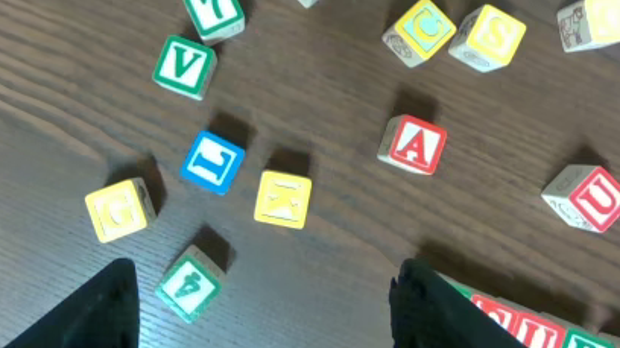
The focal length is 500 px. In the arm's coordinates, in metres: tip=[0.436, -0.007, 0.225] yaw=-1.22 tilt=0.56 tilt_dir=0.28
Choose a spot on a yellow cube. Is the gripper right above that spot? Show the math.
Yellow cube: pixel (283, 189)
Going straight down, the gripper lands at: (244, 201)
Offset right in the image ≈ 0.023 m
Offset up in the image ≈ 0.011 m
Image right, in the arm's axes = (cos(yaw), sin(yaw)) = (cos(-1.22), sin(-1.22)) = (0.344, -0.939)
Image up, in the arm's axes = (-sin(yaw), cos(yaw)) = (0.939, 0.344)
Move = offset right × image right + offset up × image up = 0.023 × (0.344, -0.939) + 0.011 × (0.939, 0.344) = (0.018, -0.018) m
Target = tip + move = (0.436, -0.007) + (0.018, -0.018) = (0.454, -0.025) m
Length of the move = √(0.018² + (-0.018)²) = 0.025 m
Lined up (within 0.02 m)? 0.025 ≥ 0.02, so no
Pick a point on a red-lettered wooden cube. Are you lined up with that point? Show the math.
Red-lettered wooden cube: pixel (412, 145)
Going straight down, the gripper lands at: (244, 201)
Offset right in the image ≈ 0.101 m
Offset up in the image ≈ 0.038 m
Image right, in the arm's axes = (cos(yaw), sin(yaw)) = (cos(-1.22), sin(-1.22)) = (0.344, -0.939)
Image up, in the arm's axes = (-sin(yaw), cos(yaw)) = (0.939, 0.344)
Move = offset right × image right + offset up × image up = 0.101 × (0.344, -0.939) + 0.038 × (0.939, 0.344) = (0.070, -0.082) m
Target = tip + move = (0.436, -0.007) + (0.070, -0.082) = (0.506, -0.089) m
Length of the move = √(0.070² + (-0.082)²) = 0.108 m
Lined up (within 0.02 m)? 0.108 ≥ 0.02, so no
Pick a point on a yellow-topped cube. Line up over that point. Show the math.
Yellow-topped cube: pixel (421, 31)
Going straight down, the gripper lands at: (244, 201)
Offset right in the image ≈ 0.108 m
Offset up in the image ≈ 0.108 m
Image right, in the arm's axes = (cos(yaw), sin(yaw)) = (cos(-1.22), sin(-1.22)) = (0.344, -0.939)
Image up, in the arm's axes = (-sin(yaw), cos(yaw)) = (0.939, 0.344)
Move = offset right × image right + offset up × image up = 0.108 × (0.344, -0.939) + 0.108 × (0.939, 0.344) = (0.139, -0.064) m
Target = tip + move = (0.436, -0.007) + (0.139, -0.064) = (0.575, -0.071) m
Length of the move = √(0.139² + (-0.064)²) = 0.153 m
Lined up to begin with (within 0.02 m)? 0.153 ≥ 0.02, so no
